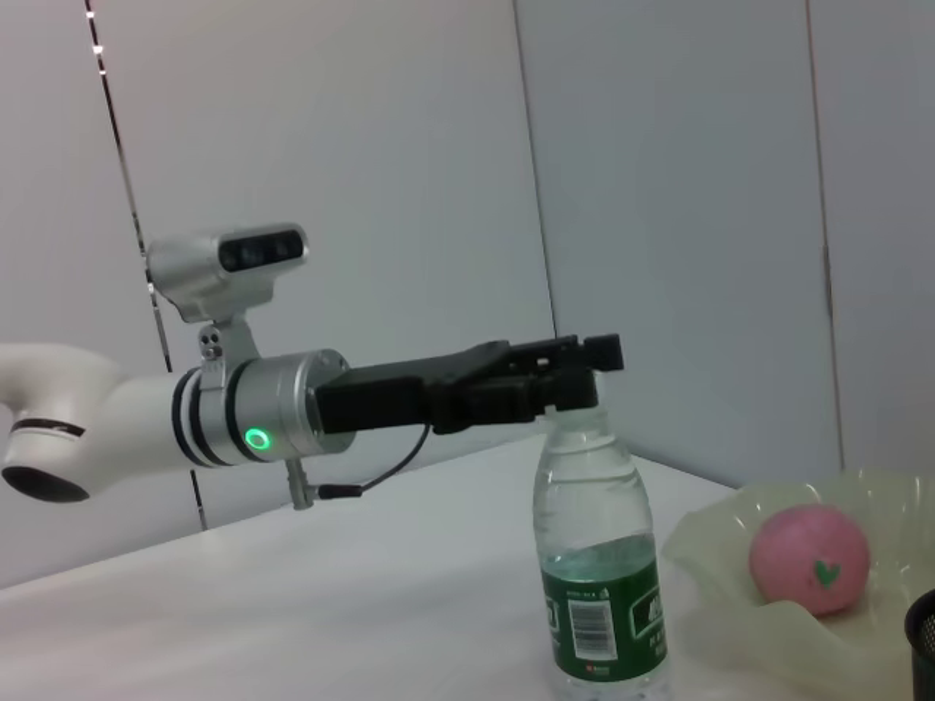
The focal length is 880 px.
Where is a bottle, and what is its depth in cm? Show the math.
Pixel: (592, 519)
Edge pixels: (540, 565), (655, 549)
Size in the image = √((655 − 540)² + (565 − 549)²) = 116 px
Real size ≈ 5.7 cm
Depth = focal length × real size ÷ size in the image = 880 × 5.7 ÷ 116 = 43.2 cm
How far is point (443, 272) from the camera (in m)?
0.928
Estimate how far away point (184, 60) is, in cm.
78.9
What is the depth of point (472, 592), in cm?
63.0
